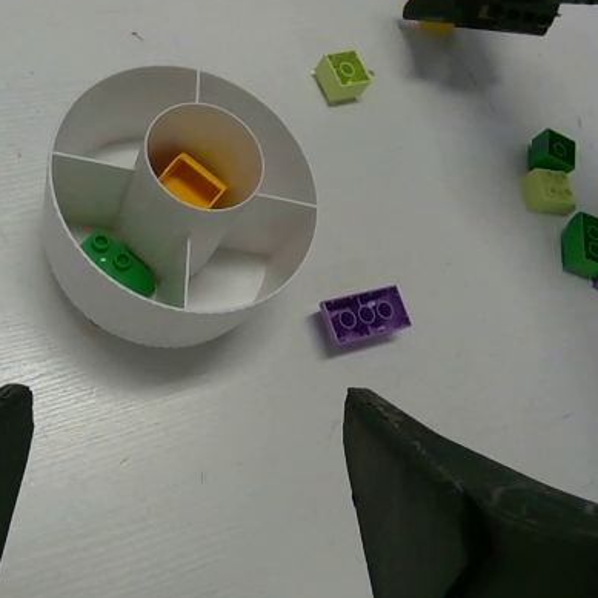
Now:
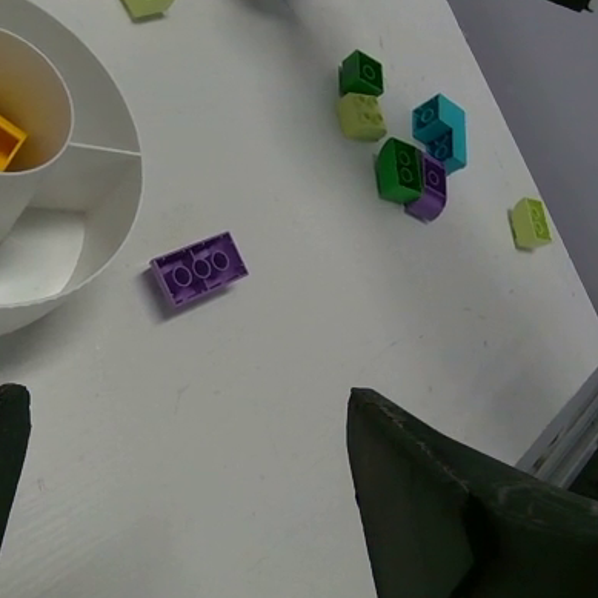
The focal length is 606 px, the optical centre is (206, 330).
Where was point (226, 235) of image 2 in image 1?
[393, 289]
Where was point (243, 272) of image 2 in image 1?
[407, 323]
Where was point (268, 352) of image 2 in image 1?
[425, 402]
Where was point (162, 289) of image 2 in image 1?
[328, 329]
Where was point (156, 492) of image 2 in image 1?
[301, 507]
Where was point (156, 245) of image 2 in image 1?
[327, 291]
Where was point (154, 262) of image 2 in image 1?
[323, 304]
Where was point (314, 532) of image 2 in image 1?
hidden
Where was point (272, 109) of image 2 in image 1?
[453, 181]
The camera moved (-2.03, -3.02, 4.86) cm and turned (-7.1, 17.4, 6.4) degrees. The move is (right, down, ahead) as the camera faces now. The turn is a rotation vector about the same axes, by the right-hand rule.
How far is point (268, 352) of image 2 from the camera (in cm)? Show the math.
Same point in image 1: (425, 402)
Lens distortion: small
Corrected for the turn = (425, 402) rotated by (7.1, -17.4, -6.4) degrees = (234, 311)
Shift in y = 311 - 352 = -41 px
Pixels from centre = 311 - 330 = -19 px
Depth = (focal length × move down - pixels from centre × move ahead) / shift = (606 × (-3.02) - (-19) × 4.86) / (-41) = (-1830.12 - (-92.34)) / (-41) = -1737.78 / (-41) = 42.4 cm
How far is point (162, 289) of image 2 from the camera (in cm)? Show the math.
Same point in image 1: (328, 329)
Lens distortion: small
Corrected for the turn = (328, 329) rotated by (7.1, -17.4, -6.4) degrees = (137, 250)
Shift in y = 250 - 289 = -39 px
Pixels from centre = 250 - 330 = -80 px
Depth = (focal length × move down - pixels from centre × move ahead) / shift = (606 × (-3.02) - (-80) × 4.86) / (-39) = (-1830.12 - (-388.8)) / (-39) = -1441.32 / (-39) = 37.0 cm
